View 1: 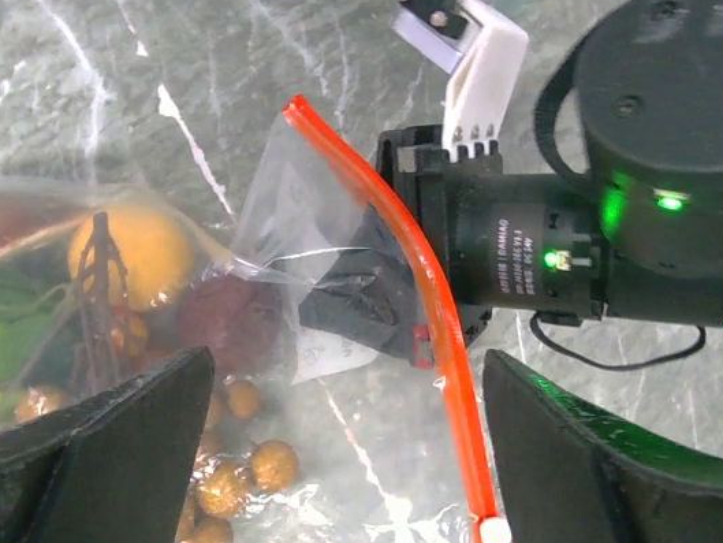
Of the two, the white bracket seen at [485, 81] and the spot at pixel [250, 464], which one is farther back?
spot at pixel [250, 464]
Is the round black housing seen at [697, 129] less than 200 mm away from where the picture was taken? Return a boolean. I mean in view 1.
True
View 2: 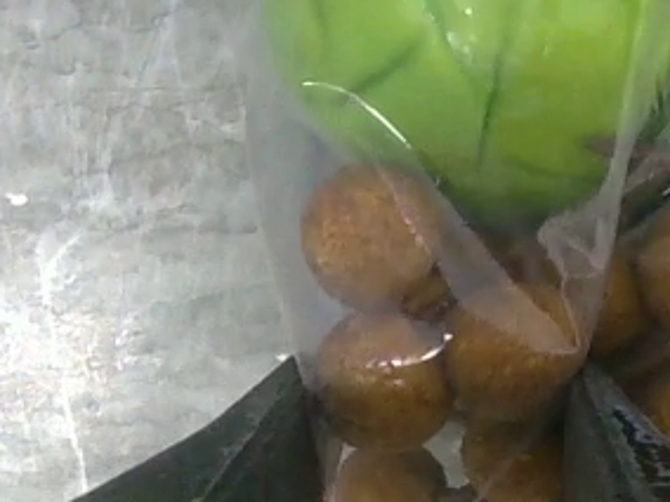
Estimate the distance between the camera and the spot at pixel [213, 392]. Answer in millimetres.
200
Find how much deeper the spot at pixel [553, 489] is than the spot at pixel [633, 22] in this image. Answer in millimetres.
21
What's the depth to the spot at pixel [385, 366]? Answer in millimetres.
133
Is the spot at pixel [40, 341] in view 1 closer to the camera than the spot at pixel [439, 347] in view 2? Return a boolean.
False
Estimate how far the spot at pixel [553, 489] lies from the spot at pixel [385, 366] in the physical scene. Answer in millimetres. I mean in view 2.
37
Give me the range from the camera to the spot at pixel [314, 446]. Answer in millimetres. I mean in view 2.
138
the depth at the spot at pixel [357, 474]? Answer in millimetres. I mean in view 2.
143
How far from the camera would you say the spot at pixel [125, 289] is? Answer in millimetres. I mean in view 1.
270
